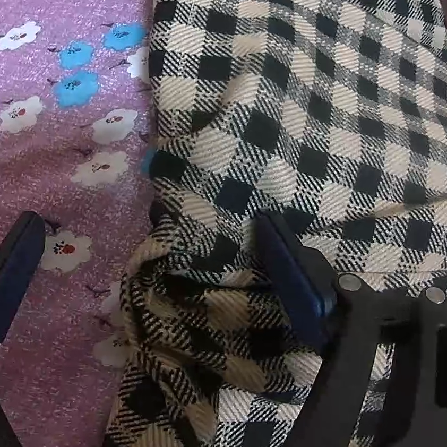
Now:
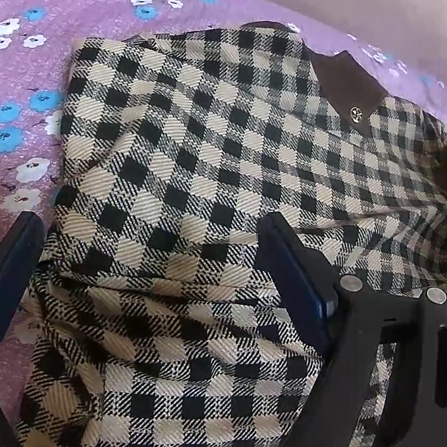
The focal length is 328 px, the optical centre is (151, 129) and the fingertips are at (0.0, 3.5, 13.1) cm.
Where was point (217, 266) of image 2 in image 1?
[362, 247]
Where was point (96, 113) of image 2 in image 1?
[196, 44]
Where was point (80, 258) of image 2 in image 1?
[208, 249]
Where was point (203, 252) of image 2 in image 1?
[344, 231]
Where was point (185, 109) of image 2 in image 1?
[309, 39]
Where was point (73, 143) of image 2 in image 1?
[168, 87]
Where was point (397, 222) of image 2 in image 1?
out of view
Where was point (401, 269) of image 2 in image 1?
out of view
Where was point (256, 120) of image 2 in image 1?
[389, 53]
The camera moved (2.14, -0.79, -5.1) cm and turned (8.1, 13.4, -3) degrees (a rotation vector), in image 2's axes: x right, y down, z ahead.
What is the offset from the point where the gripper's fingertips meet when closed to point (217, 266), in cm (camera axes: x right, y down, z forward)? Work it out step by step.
In image 1: (362, 247)
Lens distortion: too large to triangulate
Depth by eye ≈ 15.0 cm
Right of the camera ≈ 3.3 cm
Down from the camera ≈ 6.8 cm
Offset = (right, down, depth) - fingertips = (3.3, 6.8, 15.0) - (0.0, 3.5, 13.1) = (3.3, 3.3, 1.9) cm
Between the fingers? no
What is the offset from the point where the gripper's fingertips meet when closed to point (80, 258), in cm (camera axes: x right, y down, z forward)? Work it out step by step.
In image 1: (208, 249)
Lens distortion: too large to triangulate
Depth by eye ≈ 14.3 cm
Right of the camera ≈ -3.3 cm
Down from the camera ≈ 6.1 cm
Offset = (right, down, depth) - fingertips = (-3.3, 6.1, 14.3) - (0.0, 3.5, 13.1) = (-3.3, 2.6, 1.2) cm
Between the fingers? no
